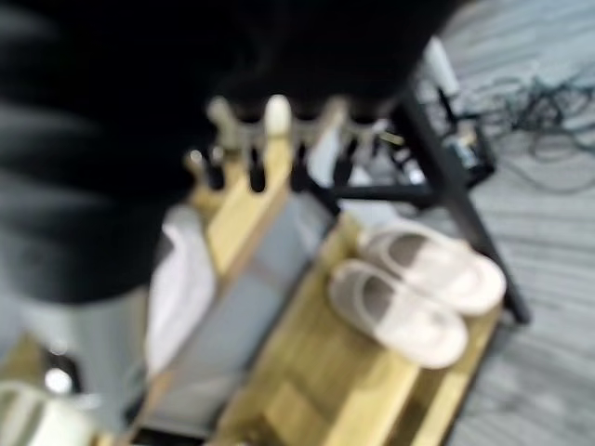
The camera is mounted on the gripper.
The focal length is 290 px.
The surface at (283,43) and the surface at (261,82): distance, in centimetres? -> Roughly 1.5 cm in a straight line.
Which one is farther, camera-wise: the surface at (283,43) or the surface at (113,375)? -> The surface at (113,375) is further away.
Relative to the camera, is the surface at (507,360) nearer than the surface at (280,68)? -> No
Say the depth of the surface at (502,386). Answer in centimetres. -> About 63.3 cm.
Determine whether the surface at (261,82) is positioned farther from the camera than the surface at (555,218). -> No
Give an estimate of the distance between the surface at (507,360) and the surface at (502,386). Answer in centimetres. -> Looks like 5.8 cm.
